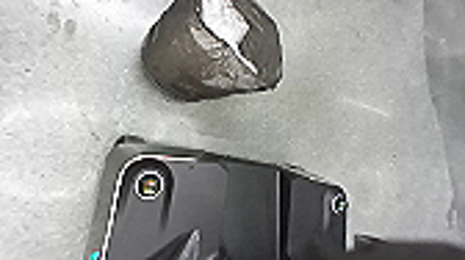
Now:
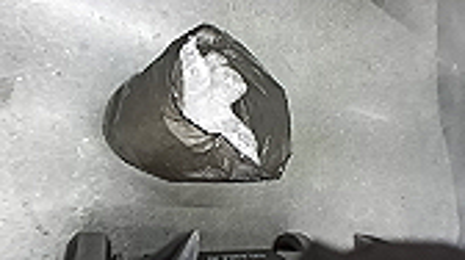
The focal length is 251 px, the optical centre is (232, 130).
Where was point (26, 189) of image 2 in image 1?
[84, 103]
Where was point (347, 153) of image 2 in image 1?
[338, 108]
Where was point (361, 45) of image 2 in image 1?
[349, 15]
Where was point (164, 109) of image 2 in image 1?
[189, 20]
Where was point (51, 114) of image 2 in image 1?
[102, 49]
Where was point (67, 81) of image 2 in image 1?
[113, 26]
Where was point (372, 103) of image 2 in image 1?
[361, 67]
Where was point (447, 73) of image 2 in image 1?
[435, 46]
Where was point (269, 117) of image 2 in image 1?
[266, 50]
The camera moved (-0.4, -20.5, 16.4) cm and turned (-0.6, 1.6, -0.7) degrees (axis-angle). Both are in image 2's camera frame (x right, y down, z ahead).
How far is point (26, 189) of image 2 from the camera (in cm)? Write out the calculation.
Same point in image 1: (84, 103)
Lens distortion: small
Corrected for the turn = (84, 103) rotated by (0.6, -1.6, 0.7) degrees = (75, 98)
Parallax in y = 98 - 189 = -91 px
Pixels from centre = 98 - 130 = -32 px
Depth = (focal length * move down - pixels from centre * move ahead) / parallax = (251 * (-20.5) - (-32) * 16.4) / (-91) = (-5145.5 - (-524.8)) / (-91) = -4620.7 / (-91) = 50.8 cm
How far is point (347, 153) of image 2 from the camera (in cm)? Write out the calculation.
Same point in image 1: (338, 108)
Lens distortion: small
Corrected for the turn = (338, 108) rotated by (0.6, -1.6, 0.7) degrees = (330, 107)
Parallax in y = 107 - 153 = -46 px
Pixels from centre = 107 - 130 = -23 px
Depth = (focal length * move down - pixels from centre * move ahead) / parallax = (251 * (-20.5) - (-23) * 16.4) / (-46) = (-5145.5 - (-377.2)) / (-46) = -4768.3 / (-46) = 103.7 cm
